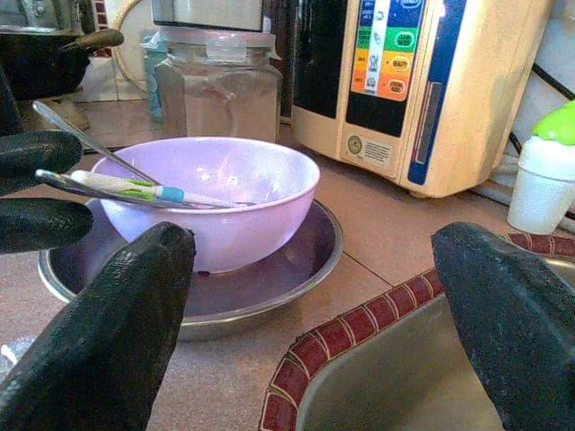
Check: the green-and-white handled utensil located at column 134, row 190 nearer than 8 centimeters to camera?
no
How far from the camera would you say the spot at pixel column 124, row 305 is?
around 6.3 centimeters
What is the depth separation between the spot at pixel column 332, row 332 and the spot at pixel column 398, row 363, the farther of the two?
around 4.1 centimeters
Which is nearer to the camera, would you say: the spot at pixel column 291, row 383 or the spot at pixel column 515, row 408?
the spot at pixel column 515, row 408
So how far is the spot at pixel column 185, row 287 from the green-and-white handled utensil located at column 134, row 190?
around 9.2 centimeters
